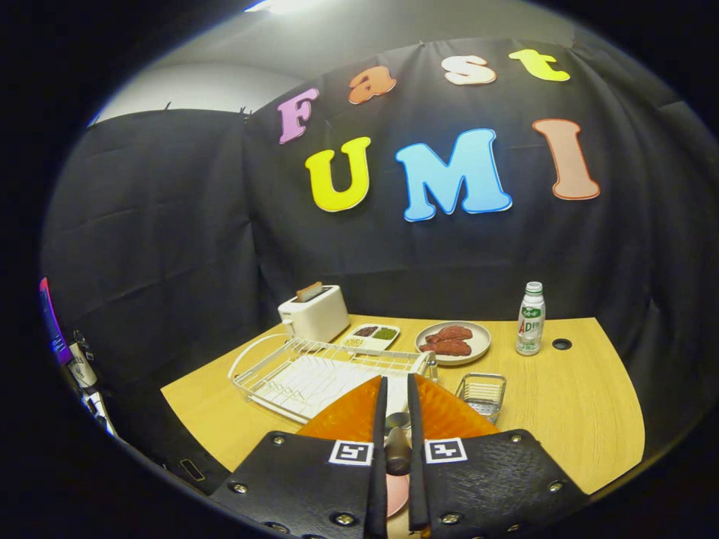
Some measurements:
Depth-wise, which is further back, point (406, 234) or point (434, 332)?
1) point (434, 332) 2) point (406, 234)

2

How far off is point (381, 292) from whoever took this picture?
1) 0.574 m 2) 0.876 m

2

Please report the distance between the lens and point (225, 266).
1) 1.062 m 2) 1.784 m

1

